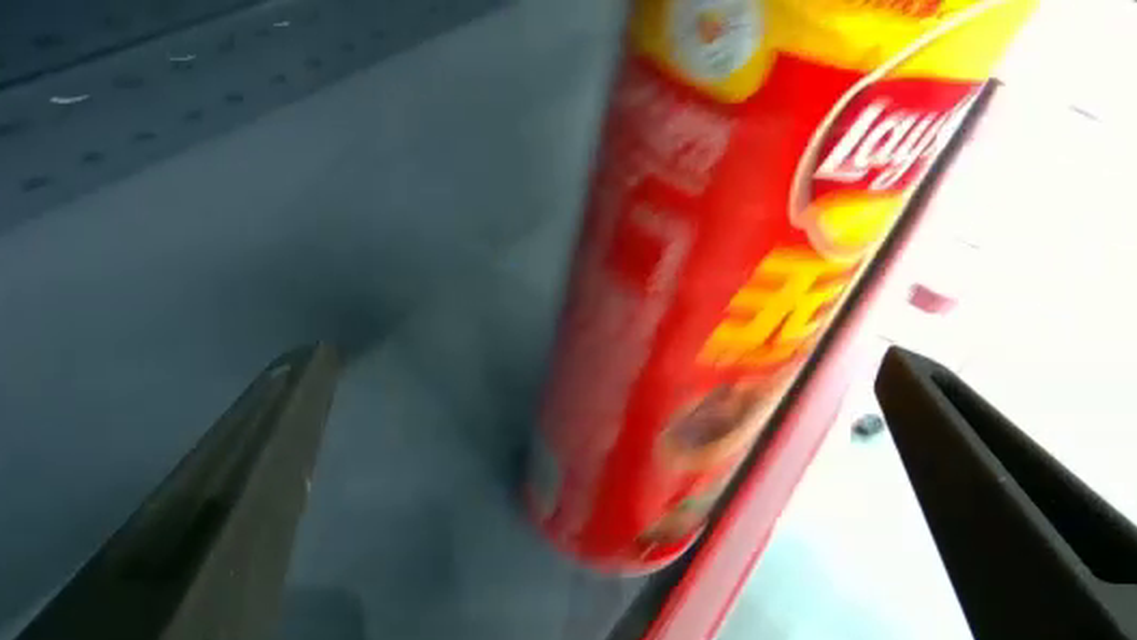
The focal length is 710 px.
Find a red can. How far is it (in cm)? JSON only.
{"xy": [789, 100], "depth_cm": 11.2}
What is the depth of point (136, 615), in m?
0.07
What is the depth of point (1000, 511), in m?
0.09
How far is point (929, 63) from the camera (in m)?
0.11
